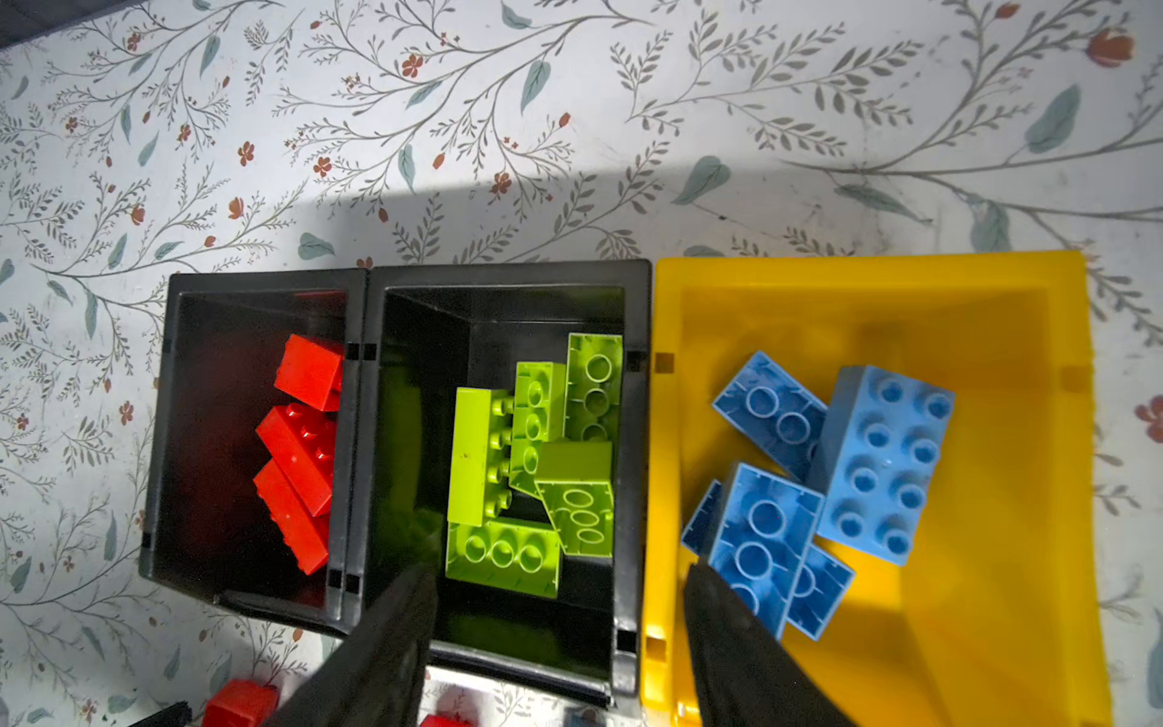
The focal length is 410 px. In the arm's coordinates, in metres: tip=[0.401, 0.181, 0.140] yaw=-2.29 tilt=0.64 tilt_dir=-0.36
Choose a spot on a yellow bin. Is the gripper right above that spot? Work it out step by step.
Yellow bin: at (963, 637)
Going straight down, the gripper lands at: (603, 530)
Gap right in the picture ~ 0.124 m
Gap up in the picture ~ -0.035 m
Picture right, in the arm's axes = (cos(yaw), sin(yaw)) = (cos(-2.29), sin(-2.29)) = (-0.659, -0.752)
Picture up, in the arm's axes = (-sin(yaw), cos(yaw)) = (0.752, -0.659)
Move = gap right * picture right + gap up * picture up = 0.124 * (-0.659, -0.752) + (-0.035) * (0.752, -0.659) = (-0.108, -0.070) m
New position = tip + move = (0.401, 0.181) + (-0.108, -0.070) = (0.293, 0.111) m
Length of the move = sqrt((-0.108)**2 + (-0.070)**2) = 0.129 m
Lined up (within 0.02 m)? 0.129 >= 0.02, so no
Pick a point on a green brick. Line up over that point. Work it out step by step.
Green brick: at (506, 554)
Going straight down, the gripper lands at: (603, 530)
Gap right in the picture ~ -0.065 m
Gap up in the picture ~ -0.033 m
Picture right, in the arm's axes = (cos(yaw), sin(yaw)) = (cos(-2.29), sin(-2.29)) = (-0.659, -0.752)
Picture up, in the arm's axes = (-sin(yaw), cos(yaw)) = (0.752, -0.659)
Move = gap right * picture right + gap up * picture up = -0.065 * (-0.659, -0.752) + (-0.033) * (0.752, -0.659) = (0.018, 0.071) m
New position = tip + move = (0.401, 0.181) + (0.018, 0.071) = (0.419, 0.252) m
Length of the move = sqrt(0.018**2 + 0.071**2) = 0.073 m
Already lined up (within 0.02 m)? 0.073 >= 0.02, so no
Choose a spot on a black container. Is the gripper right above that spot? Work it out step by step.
Black container: at (215, 551)
Going straight down, the gripper lands at: (603, 530)
Gap right in the picture ~ -0.214 m
Gap up in the picture ~ -0.032 m
Picture right, in the arm's axes = (cos(yaw), sin(yaw)) = (cos(-2.29), sin(-2.29)) = (-0.659, -0.752)
Picture up, in the arm's axes = (-sin(yaw), cos(yaw)) = (0.752, -0.659)
Move = gap right * picture right + gap up * picture up = -0.214 * (-0.659, -0.752) + (-0.032) * (0.752, -0.659) = (0.117, 0.182) m
New position = tip + move = (0.401, 0.181) + (0.117, 0.182) = (0.518, 0.363) m
Length of the move = sqrt(0.117**2 + 0.182**2) = 0.216 m
Lined up (within 0.02 m)? 0.216 >= 0.02, so no
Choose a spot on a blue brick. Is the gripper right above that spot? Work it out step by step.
Blue brick: at (886, 425)
Going straight down, the gripper lands at: (603, 530)
Gap right in the picture ~ 0.101 m
Gap up in the picture ~ 0.035 m
Picture right, in the arm's axes = (cos(yaw), sin(yaw)) = (cos(-2.29), sin(-2.29)) = (-0.659, -0.752)
Picture up, in the arm's axes = (-sin(yaw), cos(yaw)) = (0.752, -0.659)
Move = gap right * picture right + gap up * picture up = 0.101 * (-0.659, -0.752) + 0.035 * (0.752, -0.659) = (-0.040, -0.099) m
New position = tip + move = (0.401, 0.181) + (-0.040, -0.099) = (0.361, 0.082) m
Length of the move = sqrt((-0.040)**2 + (-0.099)**2) = 0.107 m
Lined up (within 0.02 m)? 0.107 >= 0.02, so no
